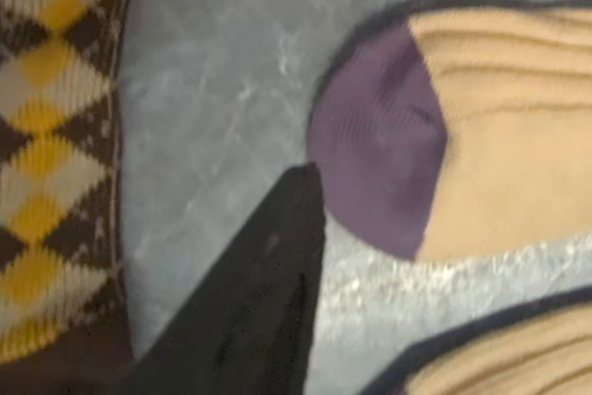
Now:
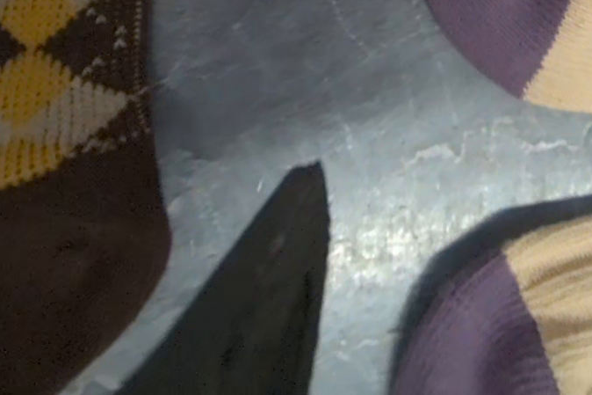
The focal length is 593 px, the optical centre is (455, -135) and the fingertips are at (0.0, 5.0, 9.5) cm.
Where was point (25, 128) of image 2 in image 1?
[31, 308]
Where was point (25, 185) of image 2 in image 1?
[32, 354]
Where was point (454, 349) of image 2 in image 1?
out of view
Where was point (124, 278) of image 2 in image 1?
out of view
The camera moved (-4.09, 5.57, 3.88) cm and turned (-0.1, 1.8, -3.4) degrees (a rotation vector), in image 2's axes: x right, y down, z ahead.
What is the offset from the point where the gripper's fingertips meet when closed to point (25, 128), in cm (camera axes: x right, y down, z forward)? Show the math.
Match in image 1: (31, 308)
Lens distortion: small, but non-square pixels can throw off triangulation
Depth ~ 11.8 cm
Right of the camera ~ -8.6 cm
Down from the camera ~ 4.9 cm
From the fingertips = (right, down, depth) - fingertips = (-8.6, 4.9, 11.8) - (0.0, 5.0, 9.5) = (-8.6, -0.1, 2.3) cm
Between the fingers? no
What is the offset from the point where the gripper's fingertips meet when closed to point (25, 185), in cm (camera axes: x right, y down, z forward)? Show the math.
Match in image 1: (32, 354)
Lens distortion: small, but non-square pixels can throw off triangulation
Depth ~ 11.5 cm
Right of the camera ~ -8.4 cm
Down from the camera ~ 5.8 cm
From the fingertips = (right, down, depth) - fingertips = (-8.4, 5.8, 11.5) - (0.0, 5.0, 9.5) = (-8.4, 0.8, 2.0) cm
Between the fingers? no
